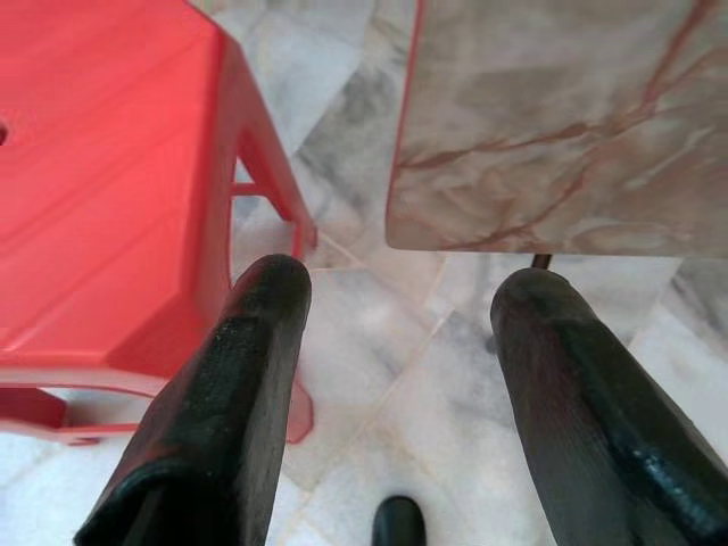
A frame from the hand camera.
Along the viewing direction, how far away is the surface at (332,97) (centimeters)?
84.4 cm.

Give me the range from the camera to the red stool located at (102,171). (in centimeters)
27.3 cm.

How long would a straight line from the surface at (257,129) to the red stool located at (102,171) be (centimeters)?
18.5 cm.

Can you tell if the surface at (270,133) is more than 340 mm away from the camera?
Yes.

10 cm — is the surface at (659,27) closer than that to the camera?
No.

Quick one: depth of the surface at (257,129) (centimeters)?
43.3 cm.

